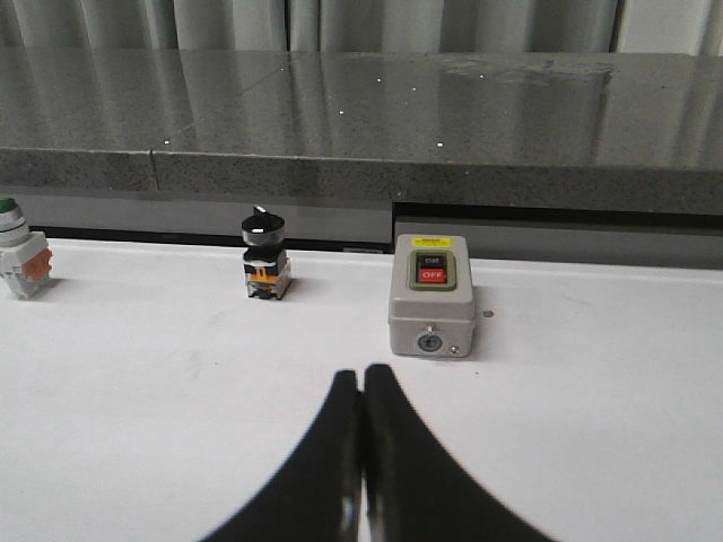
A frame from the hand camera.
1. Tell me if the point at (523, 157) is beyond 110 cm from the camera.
No.
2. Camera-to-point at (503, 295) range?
The distance from the camera to the point at (503, 295) comes out to 47.6 cm.
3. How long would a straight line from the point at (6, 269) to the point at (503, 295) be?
Straight-line distance, the point at (6, 269) to the point at (503, 295): 41.4 cm.
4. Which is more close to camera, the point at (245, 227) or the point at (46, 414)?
Of the point at (245, 227) and the point at (46, 414), nearest the camera position is the point at (46, 414).
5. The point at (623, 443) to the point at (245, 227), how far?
The Euclidean distance from the point at (623, 443) to the point at (245, 227) measures 30.6 cm.
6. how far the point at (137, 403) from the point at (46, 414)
The real-world distance between the point at (137, 403) and the point at (46, 414) is approximately 5.5 cm.
